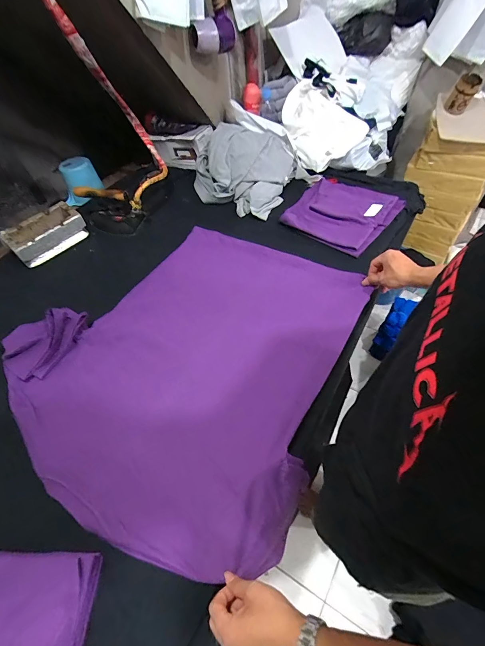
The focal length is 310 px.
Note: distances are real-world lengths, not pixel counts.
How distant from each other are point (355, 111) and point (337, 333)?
2.896ft

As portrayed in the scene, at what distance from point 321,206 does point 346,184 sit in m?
0.159

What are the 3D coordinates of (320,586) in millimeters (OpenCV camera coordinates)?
(264, 897, 1056)

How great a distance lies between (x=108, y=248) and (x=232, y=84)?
692 mm

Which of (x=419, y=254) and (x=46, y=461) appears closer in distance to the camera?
(x=46, y=461)

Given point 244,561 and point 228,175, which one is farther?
point 228,175

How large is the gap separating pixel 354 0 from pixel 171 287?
1.294 meters

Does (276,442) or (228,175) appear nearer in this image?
(276,442)

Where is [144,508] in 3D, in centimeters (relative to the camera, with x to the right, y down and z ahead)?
(-16.3, 30.9, 51.7)

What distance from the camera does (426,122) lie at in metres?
1.400

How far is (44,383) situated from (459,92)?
1631mm

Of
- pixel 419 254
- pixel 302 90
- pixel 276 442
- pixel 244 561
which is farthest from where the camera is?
pixel 419 254

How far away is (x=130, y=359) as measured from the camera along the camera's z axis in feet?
2.274

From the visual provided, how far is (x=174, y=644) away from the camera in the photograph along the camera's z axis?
453mm

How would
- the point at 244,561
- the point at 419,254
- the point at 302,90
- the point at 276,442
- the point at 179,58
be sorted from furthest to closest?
the point at 419,254, the point at 302,90, the point at 179,58, the point at 276,442, the point at 244,561

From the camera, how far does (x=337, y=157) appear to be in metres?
1.012

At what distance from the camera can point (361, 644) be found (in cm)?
33.5

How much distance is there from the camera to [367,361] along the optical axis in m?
1.550

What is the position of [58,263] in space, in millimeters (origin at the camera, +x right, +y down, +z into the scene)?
(-574, -186, 966)

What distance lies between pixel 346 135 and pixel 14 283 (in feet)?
3.640

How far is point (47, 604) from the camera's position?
1.377 ft

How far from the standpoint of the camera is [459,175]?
1.275 metres

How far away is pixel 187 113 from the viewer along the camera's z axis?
102.9 cm
